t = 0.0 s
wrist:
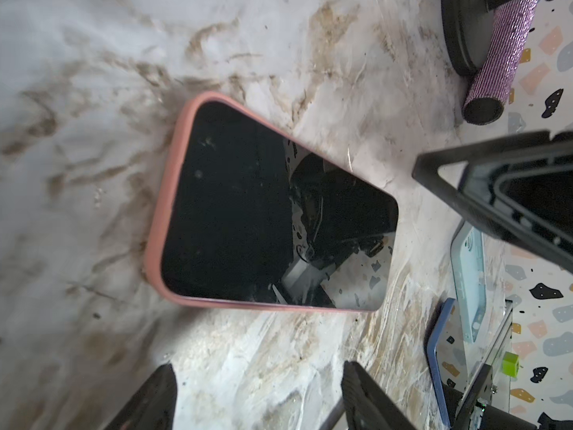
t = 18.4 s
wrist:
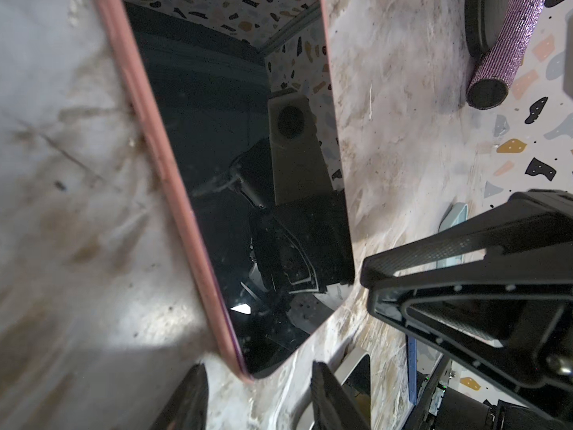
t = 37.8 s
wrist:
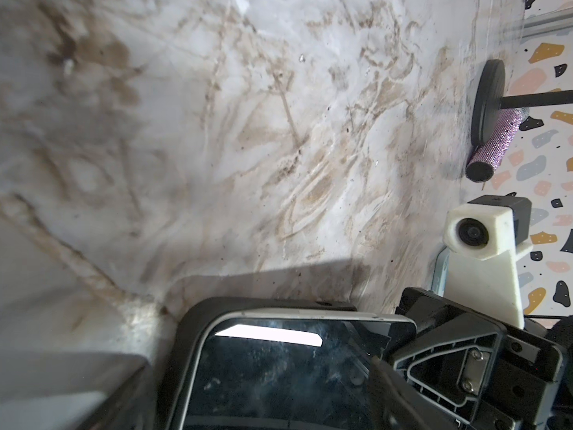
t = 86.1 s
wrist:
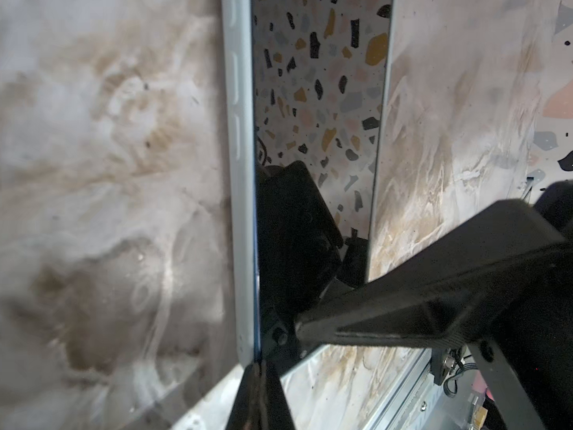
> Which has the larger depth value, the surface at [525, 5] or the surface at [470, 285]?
The surface at [525, 5].
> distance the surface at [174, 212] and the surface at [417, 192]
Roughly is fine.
Approx. 164 mm.
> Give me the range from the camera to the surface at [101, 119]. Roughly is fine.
Approx. 59 mm.
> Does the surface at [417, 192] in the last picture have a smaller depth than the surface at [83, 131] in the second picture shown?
No.
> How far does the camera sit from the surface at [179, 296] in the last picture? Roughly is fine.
Approx. 79 mm.
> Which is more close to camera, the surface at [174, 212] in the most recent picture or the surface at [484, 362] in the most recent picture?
The surface at [174, 212] in the most recent picture.
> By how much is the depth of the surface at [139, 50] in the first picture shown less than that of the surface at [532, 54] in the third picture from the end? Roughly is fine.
447 mm.
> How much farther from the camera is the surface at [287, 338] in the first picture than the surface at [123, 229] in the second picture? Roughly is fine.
74 mm.
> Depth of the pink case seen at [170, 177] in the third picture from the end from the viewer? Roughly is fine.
Approx. 72 mm.
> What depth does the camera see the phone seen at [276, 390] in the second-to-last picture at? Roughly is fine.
Approx. 113 mm.
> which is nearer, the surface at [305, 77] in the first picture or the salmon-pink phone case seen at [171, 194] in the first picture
The salmon-pink phone case seen at [171, 194] in the first picture.
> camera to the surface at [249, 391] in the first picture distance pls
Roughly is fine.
Approx. 125 mm.
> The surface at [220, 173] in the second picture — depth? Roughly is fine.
Approx. 77 mm.
